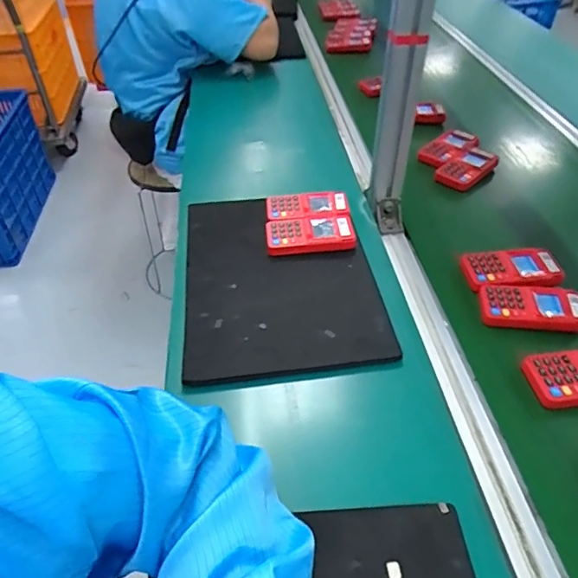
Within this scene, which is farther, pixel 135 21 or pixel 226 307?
pixel 135 21

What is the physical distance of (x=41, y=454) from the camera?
0.772 ft

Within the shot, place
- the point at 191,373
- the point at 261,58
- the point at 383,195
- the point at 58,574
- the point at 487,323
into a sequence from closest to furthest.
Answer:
the point at 58,574 < the point at 191,373 < the point at 487,323 < the point at 383,195 < the point at 261,58

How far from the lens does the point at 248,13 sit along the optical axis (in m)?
1.019

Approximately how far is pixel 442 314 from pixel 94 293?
148.8cm

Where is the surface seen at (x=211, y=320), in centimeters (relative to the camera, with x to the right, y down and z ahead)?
(-9.5, 3.9, 59.9)

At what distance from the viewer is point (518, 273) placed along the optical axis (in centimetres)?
64.3

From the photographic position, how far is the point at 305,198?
2.397 feet

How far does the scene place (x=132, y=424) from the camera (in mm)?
318

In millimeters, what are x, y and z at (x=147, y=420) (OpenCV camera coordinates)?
(-96, 89, 331)

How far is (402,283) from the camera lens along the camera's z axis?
2.123ft

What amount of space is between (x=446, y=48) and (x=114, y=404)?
1.884 m

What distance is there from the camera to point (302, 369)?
547 millimetres

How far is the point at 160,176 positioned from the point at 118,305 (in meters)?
0.575

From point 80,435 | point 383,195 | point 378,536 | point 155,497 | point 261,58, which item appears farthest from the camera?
point 261,58

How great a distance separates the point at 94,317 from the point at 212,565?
166.6 cm

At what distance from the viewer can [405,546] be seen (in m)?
0.415

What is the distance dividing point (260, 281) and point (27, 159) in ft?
5.881

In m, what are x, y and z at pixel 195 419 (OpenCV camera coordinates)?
(-0.066, 0.092, 0.346)

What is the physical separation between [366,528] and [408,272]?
1.144 feet

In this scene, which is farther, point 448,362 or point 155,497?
point 448,362

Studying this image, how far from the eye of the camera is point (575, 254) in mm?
863

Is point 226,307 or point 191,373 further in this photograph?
point 226,307
